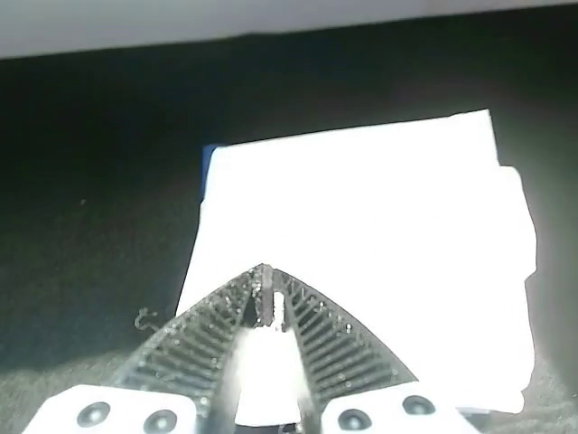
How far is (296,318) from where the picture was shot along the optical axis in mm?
109

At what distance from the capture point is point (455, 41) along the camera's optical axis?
0.333 m

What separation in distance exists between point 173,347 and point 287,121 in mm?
241

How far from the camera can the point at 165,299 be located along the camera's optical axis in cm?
26.4

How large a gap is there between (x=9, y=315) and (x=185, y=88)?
194 mm

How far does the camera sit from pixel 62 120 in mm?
297

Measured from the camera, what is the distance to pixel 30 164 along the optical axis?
11.33 inches

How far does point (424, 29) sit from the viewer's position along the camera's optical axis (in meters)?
0.334

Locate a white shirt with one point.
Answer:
[361, 218]

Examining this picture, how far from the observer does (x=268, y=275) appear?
0.414 ft

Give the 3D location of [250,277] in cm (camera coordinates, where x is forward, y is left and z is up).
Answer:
(12.4, 1.5, -1.8)

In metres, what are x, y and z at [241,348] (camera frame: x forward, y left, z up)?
(0.103, 0.015, -0.033)

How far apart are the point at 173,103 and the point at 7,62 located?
13.3 centimetres

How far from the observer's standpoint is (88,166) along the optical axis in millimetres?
290

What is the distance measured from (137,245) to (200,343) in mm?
197

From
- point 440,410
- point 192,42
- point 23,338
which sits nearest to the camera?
point 440,410

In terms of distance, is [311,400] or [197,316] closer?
[311,400]

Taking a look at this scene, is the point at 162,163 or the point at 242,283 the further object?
the point at 162,163
